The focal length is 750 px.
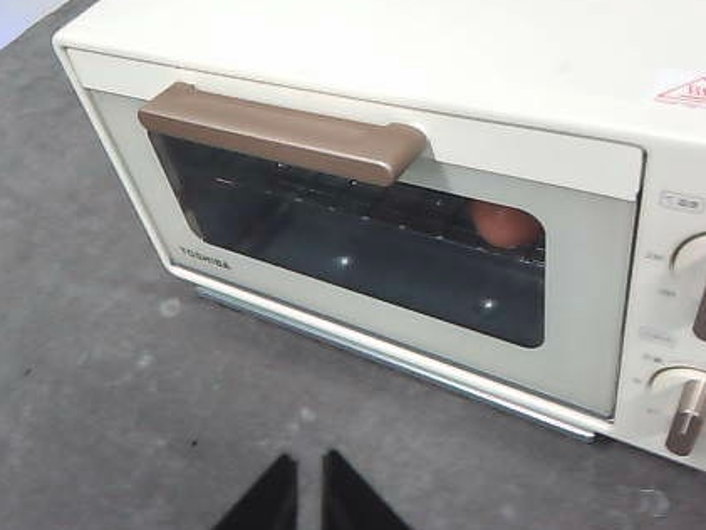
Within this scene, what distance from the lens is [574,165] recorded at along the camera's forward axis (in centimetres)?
27.4

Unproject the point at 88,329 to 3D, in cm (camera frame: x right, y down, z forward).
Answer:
(-18.6, 4.5, 52.1)

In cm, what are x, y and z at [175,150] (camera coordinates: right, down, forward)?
(-10.2, -6.6, 43.1)

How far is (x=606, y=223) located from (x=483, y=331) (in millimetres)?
107

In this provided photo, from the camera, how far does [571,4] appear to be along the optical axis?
0.313 metres

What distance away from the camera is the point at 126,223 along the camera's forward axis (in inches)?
23.58

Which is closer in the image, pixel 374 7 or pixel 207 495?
pixel 374 7

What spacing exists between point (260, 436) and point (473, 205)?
0.192m

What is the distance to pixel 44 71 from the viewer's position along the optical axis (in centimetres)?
80.7

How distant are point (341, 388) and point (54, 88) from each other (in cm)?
51.5

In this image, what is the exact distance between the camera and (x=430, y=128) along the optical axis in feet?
0.971

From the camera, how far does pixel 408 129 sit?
299mm

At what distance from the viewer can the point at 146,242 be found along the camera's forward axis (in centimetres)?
57.8

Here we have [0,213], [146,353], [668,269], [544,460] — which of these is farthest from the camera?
[0,213]

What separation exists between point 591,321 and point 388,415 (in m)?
0.147

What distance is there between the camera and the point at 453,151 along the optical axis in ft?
0.979

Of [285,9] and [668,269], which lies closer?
[668,269]
